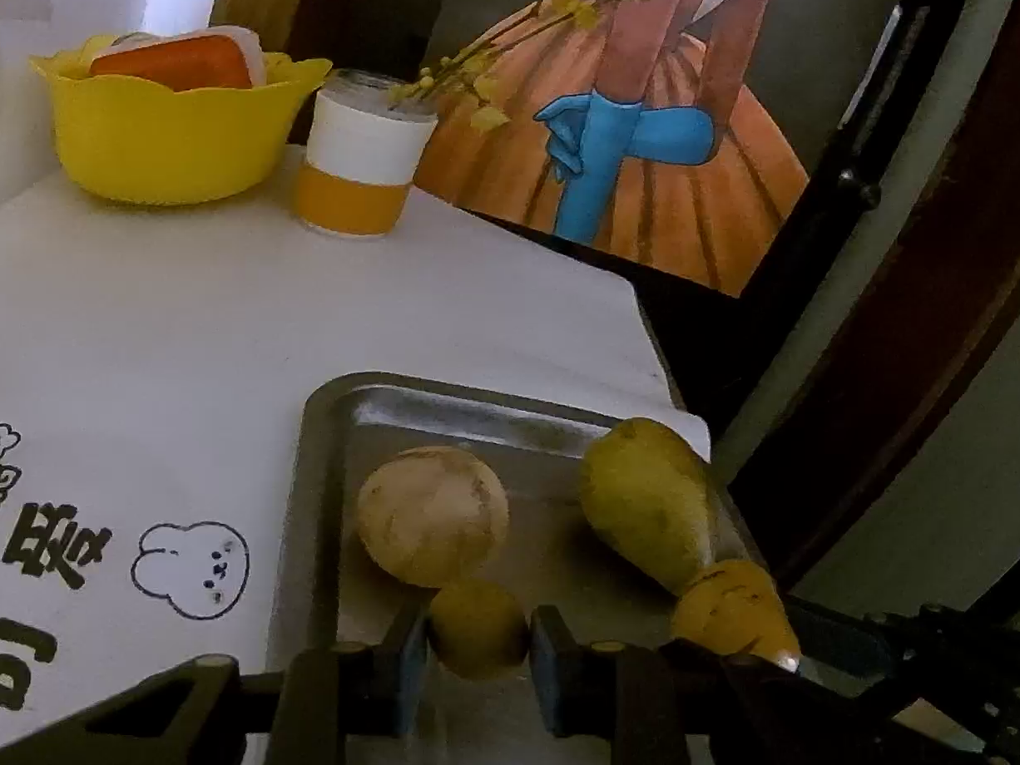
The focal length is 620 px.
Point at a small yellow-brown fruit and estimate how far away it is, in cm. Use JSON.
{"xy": [478, 628], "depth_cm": 13.4}
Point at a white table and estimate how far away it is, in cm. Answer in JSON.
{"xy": [206, 328], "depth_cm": 27.9}
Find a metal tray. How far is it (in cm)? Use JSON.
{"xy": [339, 428], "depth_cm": 25.1}
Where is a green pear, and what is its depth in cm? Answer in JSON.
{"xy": [647, 515], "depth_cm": 22.8}
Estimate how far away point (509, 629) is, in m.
0.136
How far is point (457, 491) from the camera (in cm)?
19.7
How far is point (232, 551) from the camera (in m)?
0.199
